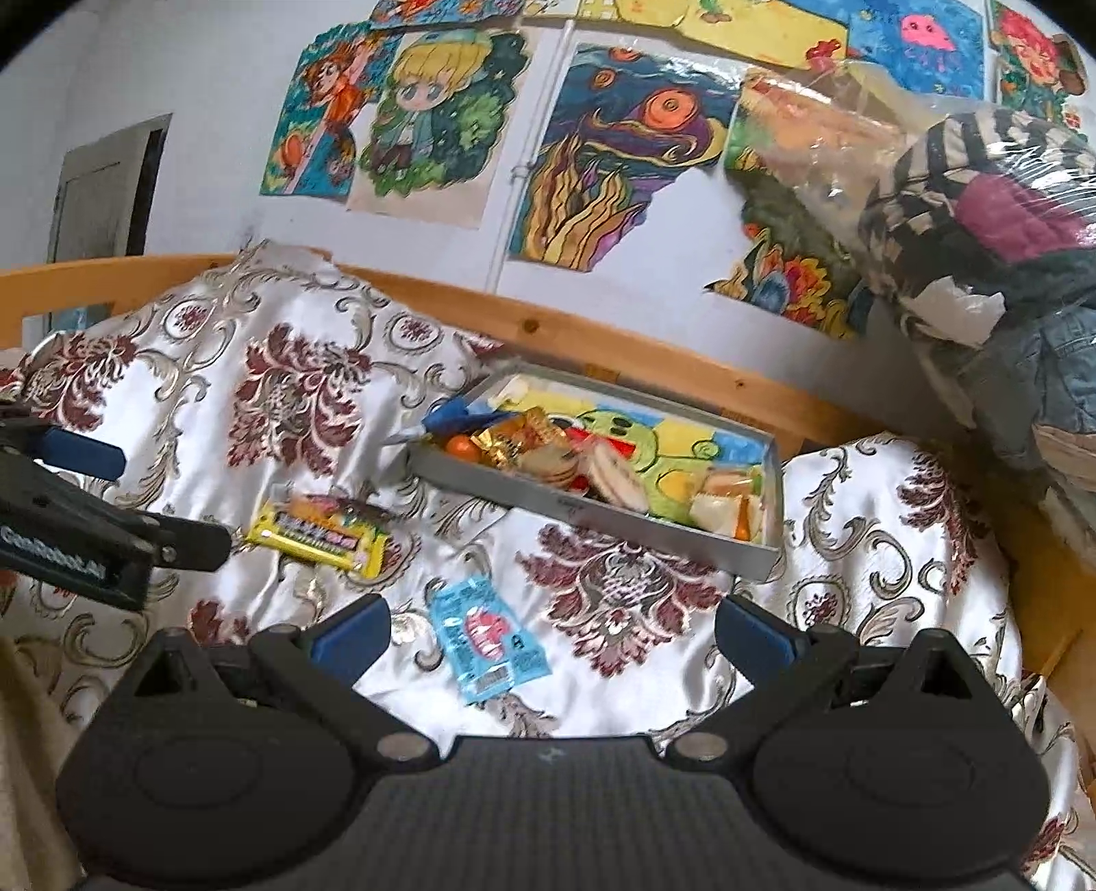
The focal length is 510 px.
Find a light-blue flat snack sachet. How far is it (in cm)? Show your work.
Location: (488, 641)
Edge pixels: (443, 654), (515, 621)
Size in the image = sqrt((515 - 443)^2 + (654 - 621)^2) = 79 px
Actual size: about 5.6 cm
Depth = focal length * actual size / size in the image = 510 * 5.6 / 79 = 36.2 cm
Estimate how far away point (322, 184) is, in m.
0.722
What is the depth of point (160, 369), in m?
0.392
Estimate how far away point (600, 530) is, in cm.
43.0
